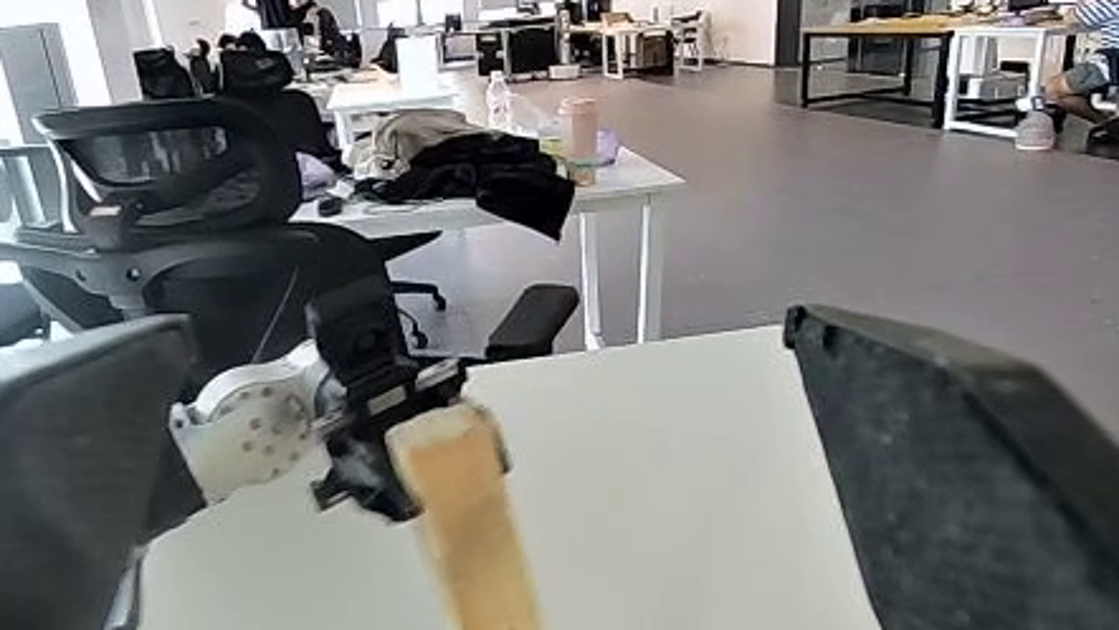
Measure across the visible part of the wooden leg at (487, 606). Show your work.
Actual size ≈ 3.6 cm
Edge pixels: (449, 619), (533, 591)
Apparent size = √((533 - 449)² + (619 - 591)²) = 89 px
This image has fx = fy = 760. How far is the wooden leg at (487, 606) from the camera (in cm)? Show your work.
Depth = focal length × actual size / apparent size = 760 × 3.6 / 89 = 30.7 cm
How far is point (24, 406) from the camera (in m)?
0.072
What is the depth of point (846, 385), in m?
0.085
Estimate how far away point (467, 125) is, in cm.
156.5
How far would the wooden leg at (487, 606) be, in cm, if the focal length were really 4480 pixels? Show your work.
Depth = focal length × actual size / apparent size = 4480 × 3.6 / 89 = 181.2 cm
